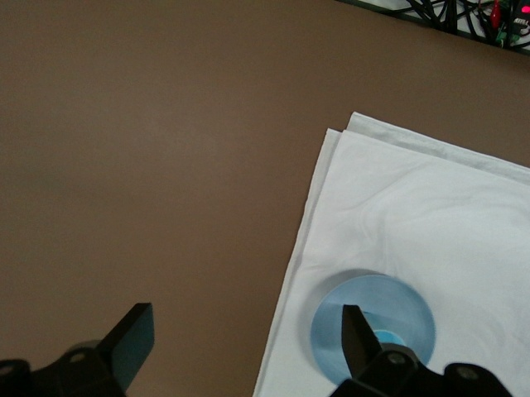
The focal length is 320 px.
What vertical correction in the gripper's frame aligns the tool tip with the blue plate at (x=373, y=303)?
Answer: down 13.1 centimetres
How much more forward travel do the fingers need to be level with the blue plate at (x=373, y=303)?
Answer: roughly 34.1 centimetres
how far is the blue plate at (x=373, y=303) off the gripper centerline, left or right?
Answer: right 18.0 centimetres
